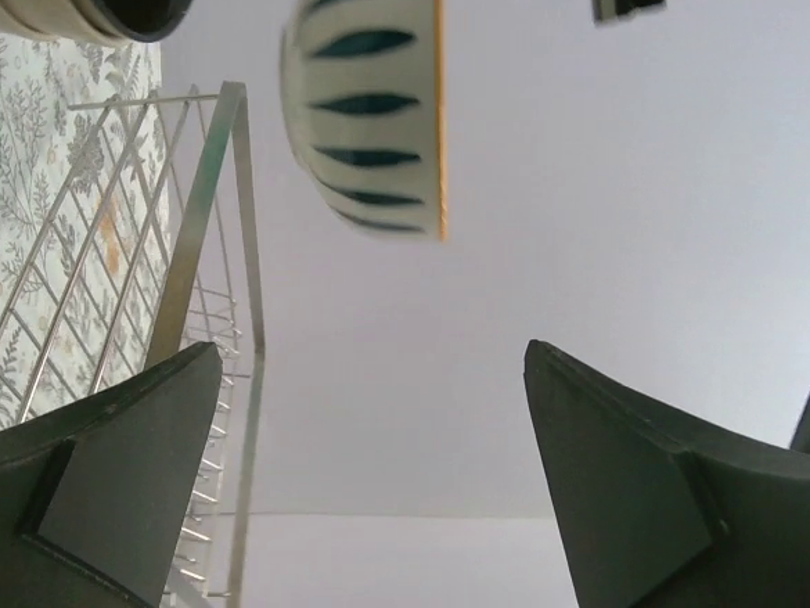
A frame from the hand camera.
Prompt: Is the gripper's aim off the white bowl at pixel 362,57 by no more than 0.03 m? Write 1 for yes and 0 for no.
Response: 0

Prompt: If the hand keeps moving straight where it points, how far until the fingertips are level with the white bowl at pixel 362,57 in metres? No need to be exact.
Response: approximately 0.06 m

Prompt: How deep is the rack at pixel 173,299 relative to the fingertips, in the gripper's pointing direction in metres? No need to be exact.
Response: approximately 0.08 m

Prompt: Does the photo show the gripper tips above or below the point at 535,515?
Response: above

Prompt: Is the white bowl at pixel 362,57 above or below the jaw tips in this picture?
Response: above

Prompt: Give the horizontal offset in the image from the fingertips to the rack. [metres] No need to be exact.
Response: left: 0.09 m

